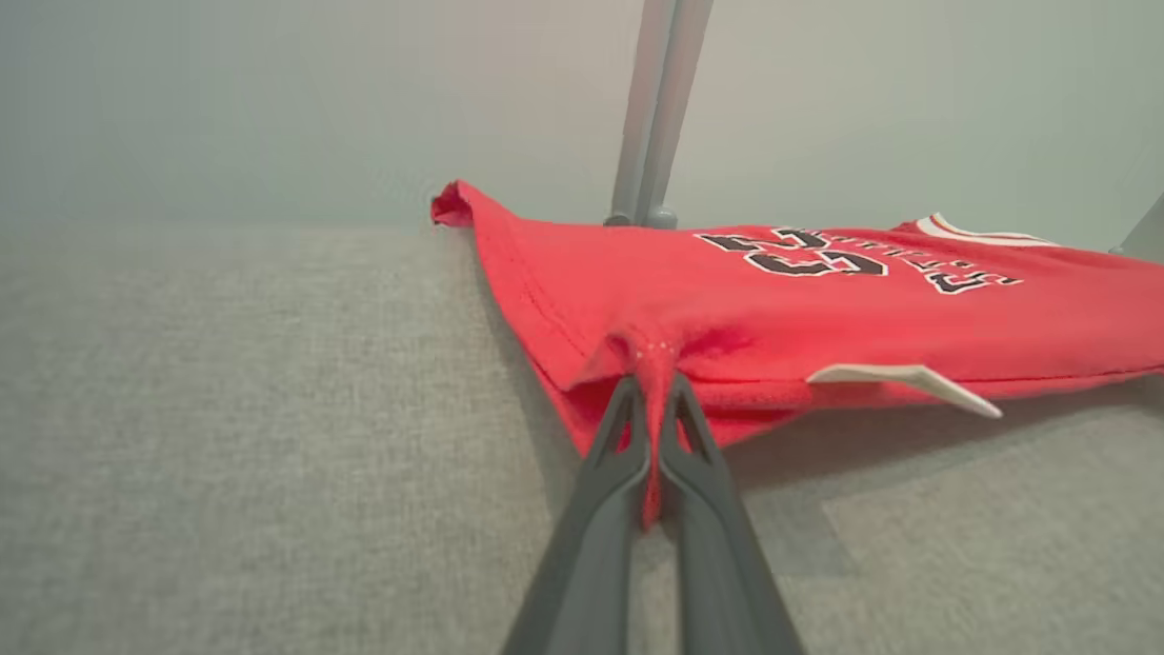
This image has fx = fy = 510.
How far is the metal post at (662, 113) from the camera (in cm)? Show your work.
Physical size ≈ 6.5 cm
Endpoints: (627, 107), (684, 117)
Size in pixels = √((684 − 627)² + (117 − 107)²) = 58 px
Depth = focal length × physical size / size in pixels = 510 × 6.5 / 58 = 57.2 cm
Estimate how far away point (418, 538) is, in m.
0.124
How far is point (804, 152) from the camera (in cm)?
63.5
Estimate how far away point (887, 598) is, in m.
0.134
